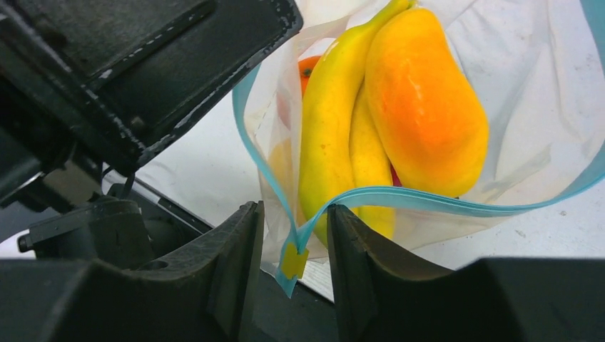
- How wide does the oblong orange-yellow plastic fruit near 429,117 measure (centimeters)? Roughly is fine.
- about 6 centimetres
- Which one is more in the foreground, the oblong orange-yellow plastic fruit near 429,117 or the bag?
- the oblong orange-yellow plastic fruit
- How long is the oblong orange-yellow plastic fruit near 429,117 (centimeters)? Roughly is fine.
- about 11 centimetres
- Using depth, how far is the oblong orange-yellow plastic fruit near 429,117 from the bag near 528,48 (centimeters)? Roughly is fine.
- about 26 centimetres
